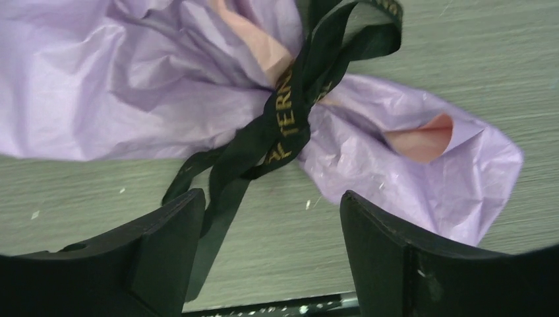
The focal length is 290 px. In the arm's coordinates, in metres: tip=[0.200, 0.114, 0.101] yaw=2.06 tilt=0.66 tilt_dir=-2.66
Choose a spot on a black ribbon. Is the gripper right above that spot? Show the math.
Black ribbon: at (272, 139)
Where the gripper would land: (271, 177)
Offset right in the picture ≈ 0.002 m
Offset up in the picture ≈ 0.024 m
Picture right, in the arm's axes = (cos(yaw), sin(yaw)) = (cos(2.06), sin(2.06)) = (-0.470, 0.883)
Picture up, in the arm's axes = (-sin(yaw), cos(yaw)) = (-0.883, -0.470)
Move = offset right · picture right + offset up · picture up = 0.002 · (-0.470, 0.883) + 0.024 · (-0.883, -0.470) = (-0.022, -0.010) m
New position = tip + move = (0.200, 0.114) + (-0.022, -0.010) = (0.178, 0.104) m
Distance to move = √((-0.022)² + (-0.010)²) = 0.024 m
Lined up (within 0.02 m)? 0.024 ≥ 0.02, so no
